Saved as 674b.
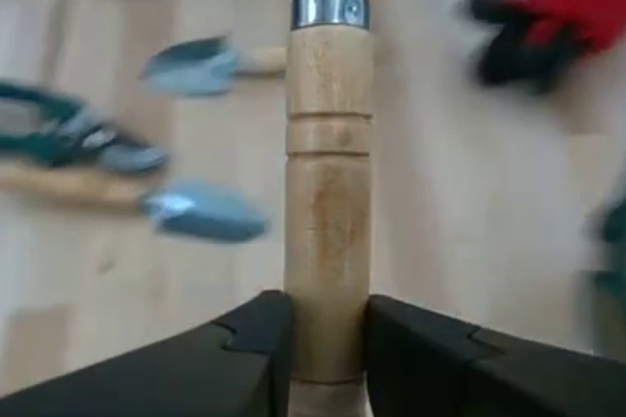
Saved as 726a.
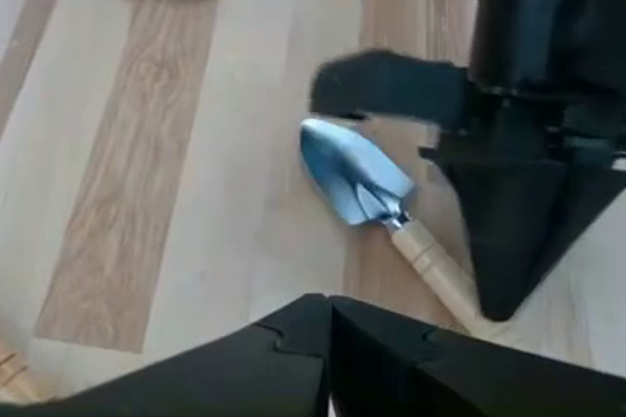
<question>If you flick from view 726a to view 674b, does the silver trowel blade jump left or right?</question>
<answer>left</answer>
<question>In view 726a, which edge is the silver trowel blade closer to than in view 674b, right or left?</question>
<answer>right</answer>
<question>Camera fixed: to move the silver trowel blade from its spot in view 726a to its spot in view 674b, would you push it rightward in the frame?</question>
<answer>no</answer>
